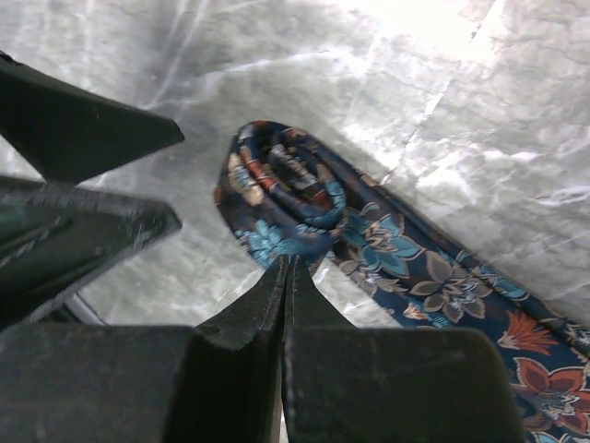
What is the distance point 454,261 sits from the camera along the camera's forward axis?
15.3cm

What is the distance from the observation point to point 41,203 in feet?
0.375

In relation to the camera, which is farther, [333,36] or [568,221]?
[333,36]

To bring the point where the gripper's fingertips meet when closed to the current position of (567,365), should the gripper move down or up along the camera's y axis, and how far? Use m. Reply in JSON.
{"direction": "down", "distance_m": 0.040}

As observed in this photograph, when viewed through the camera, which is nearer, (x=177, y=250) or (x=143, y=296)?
(x=177, y=250)

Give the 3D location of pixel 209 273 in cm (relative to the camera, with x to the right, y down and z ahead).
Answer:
(-6.4, 3.8, 25.1)

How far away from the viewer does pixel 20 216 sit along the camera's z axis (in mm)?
115

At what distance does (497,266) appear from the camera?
15.8 centimetres

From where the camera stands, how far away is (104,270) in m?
0.135

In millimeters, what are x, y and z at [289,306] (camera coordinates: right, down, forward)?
(-3, 22, 93)

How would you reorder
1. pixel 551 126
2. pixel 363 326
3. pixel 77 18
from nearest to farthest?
pixel 551 126, pixel 363 326, pixel 77 18

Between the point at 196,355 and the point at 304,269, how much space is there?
0.297ft

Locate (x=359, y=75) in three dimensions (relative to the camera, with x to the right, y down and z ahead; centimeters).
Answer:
(2.6, -6.5, 16.4)

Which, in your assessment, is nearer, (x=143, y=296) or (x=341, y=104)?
(x=341, y=104)

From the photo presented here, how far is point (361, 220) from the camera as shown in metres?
0.169

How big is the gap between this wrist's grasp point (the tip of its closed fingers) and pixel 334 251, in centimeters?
4.3

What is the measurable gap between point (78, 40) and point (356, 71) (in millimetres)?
207

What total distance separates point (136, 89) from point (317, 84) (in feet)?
0.433

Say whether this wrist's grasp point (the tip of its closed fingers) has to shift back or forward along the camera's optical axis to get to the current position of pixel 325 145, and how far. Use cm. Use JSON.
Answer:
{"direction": "forward", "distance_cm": 3.1}

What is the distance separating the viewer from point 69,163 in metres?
0.189

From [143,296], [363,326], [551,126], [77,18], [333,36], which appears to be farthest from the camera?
[143,296]

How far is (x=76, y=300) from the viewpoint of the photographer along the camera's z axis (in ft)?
1.181

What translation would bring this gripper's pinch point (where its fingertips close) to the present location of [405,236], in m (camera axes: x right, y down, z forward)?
(0.051, -0.011, 0.010)

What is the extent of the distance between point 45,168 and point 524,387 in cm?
25.1

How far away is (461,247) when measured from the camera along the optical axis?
0.163 meters

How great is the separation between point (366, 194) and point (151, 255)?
0.187 m

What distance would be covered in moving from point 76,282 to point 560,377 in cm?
19.2
